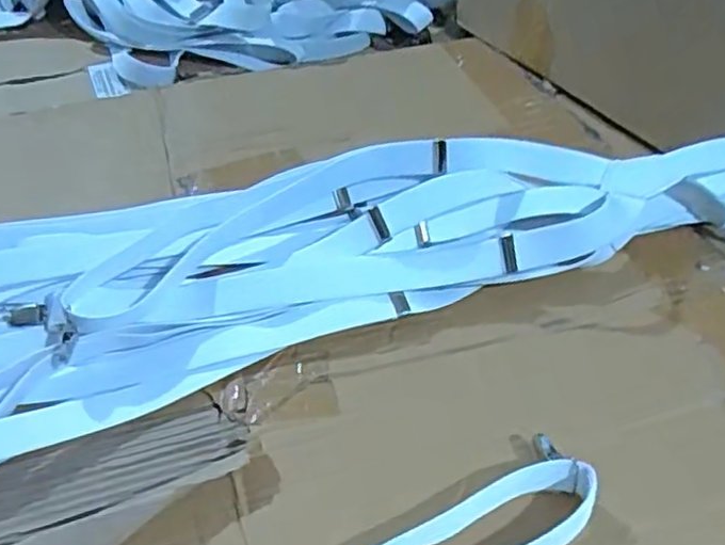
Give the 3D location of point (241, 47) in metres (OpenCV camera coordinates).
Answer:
(-0.133, -0.243, 0.737)

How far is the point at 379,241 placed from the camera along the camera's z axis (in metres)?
0.48

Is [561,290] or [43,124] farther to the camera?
[43,124]

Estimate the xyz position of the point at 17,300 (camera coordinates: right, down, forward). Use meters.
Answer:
(-0.234, 0.019, 0.438)

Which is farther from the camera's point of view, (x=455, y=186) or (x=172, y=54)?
(x=172, y=54)

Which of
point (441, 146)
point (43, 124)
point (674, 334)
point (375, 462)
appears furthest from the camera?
point (43, 124)

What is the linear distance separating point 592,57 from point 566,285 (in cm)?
26.3

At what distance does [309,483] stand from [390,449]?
0.171 ft

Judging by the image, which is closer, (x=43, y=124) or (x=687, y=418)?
(x=687, y=418)

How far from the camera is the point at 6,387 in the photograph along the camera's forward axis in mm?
410

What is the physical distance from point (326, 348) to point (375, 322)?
3.7cm

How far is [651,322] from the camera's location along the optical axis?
474mm

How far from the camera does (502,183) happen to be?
19.60 inches

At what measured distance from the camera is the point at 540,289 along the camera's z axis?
19.76 inches

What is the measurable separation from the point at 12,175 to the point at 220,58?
257 mm

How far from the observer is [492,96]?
697 millimetres

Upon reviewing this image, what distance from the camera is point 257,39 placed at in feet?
2.40

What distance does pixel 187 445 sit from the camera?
0.40 metres

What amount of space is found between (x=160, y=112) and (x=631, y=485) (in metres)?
0.52

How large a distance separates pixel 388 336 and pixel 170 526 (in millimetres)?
186

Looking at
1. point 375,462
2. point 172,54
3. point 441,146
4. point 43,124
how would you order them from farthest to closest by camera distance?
point 172,54
point 43,124
point 441,146
point 375,462

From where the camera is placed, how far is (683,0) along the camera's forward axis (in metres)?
0.58

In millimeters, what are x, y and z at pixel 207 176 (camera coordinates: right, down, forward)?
(-136, -83, 582)
